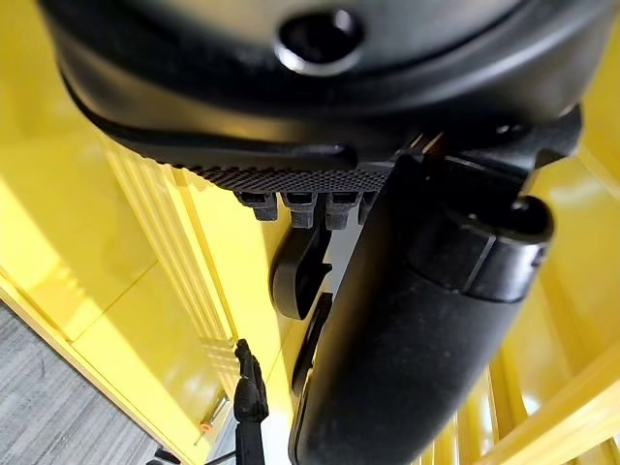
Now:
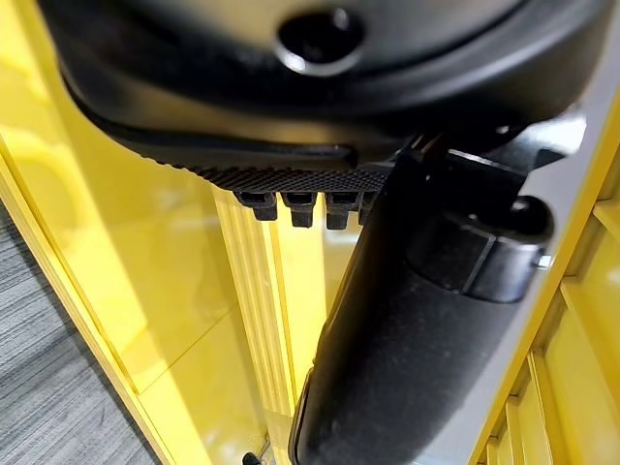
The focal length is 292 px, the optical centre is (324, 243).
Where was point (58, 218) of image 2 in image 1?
out of view
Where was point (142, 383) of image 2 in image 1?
[74, 330]
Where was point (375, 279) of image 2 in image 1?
on the gripper
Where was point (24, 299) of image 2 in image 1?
out of view
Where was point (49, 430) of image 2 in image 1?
out of view
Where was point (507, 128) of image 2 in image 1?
on the gripper
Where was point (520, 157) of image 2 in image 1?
on the gripper
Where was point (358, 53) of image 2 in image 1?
on the gripper
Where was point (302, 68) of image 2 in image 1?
moved
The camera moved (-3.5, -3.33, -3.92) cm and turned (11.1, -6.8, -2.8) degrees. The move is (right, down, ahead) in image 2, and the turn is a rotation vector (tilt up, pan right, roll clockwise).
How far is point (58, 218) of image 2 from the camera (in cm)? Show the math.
Match in image 1: out of view, so can't triangulate
Estimated depth ≈ 39.7 cm
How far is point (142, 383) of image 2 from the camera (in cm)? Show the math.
Match in image 1: (74, 330)
Lens distortion: small
Without the rotation = (74, 330) rotated by (-11.1, 6.8, 2.8) degrees = (109, 373)
Parallax in x = 109 − 142 = -33 px
Pixels from centre = 109 − 324 = -215 px
Depth = (focal length × move right − pixels from centre × move ahead) ÷ parallax = (292 × (-3.5) − (-215) × (-3.92)) ÷ (-33) = (-1022 − 842.8) ÷ (-33) = -1864.8 ÷ (-33) = 56.5 cm
